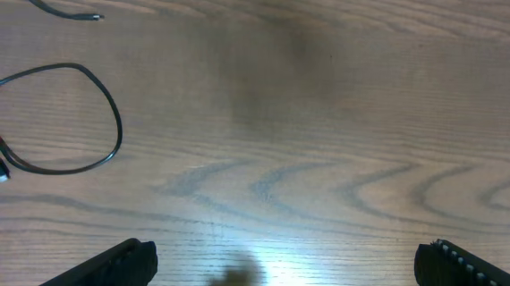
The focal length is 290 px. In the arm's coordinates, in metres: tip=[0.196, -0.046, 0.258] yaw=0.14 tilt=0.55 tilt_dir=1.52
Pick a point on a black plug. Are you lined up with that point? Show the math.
Black plug: at (4, 172)
Going straight down, the gripper lands at: (262, 199)
Error right in the picture ≈ -0.295 m
Error up in the picture ≈ 0.030 m
Picture right, in the arm's axes = (cos(yaw), sin(yaw)) = (cos(0.14), sin(0.14)) = (0.990, 0.140)
Picture up, in the arm's axes = (-sin(yaw), cos(yaw)) = (-0.140, 0.990)
Move = error right * picture right + error up * picture up = -0.295 * (0.990, 0.140) + 0.030 * (-0.140, 0.990) = (-0.296, -0.012) m
Goal = tip + move = (0.196, -0.046) + (-0.296, -0.012) = (-0.100, -0.058) m
Length of the move = sqrt((-0.296)^2 + (-0.012)^2) = 0.296 m
Lined up (within 0.02 m)? 0.296 >= 0.02, so no
